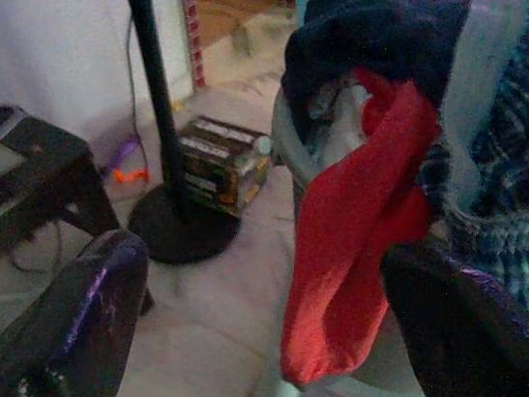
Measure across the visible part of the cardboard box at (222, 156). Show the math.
True size ≈ 22.4 cm
Edge pixels: (208, 205), (232, 124)
Size in pixels = √((232 − 208)² + (205 − 124)²) = 84 px
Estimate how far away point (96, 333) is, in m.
0.069
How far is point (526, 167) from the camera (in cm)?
15.8
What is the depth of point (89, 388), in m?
0.067
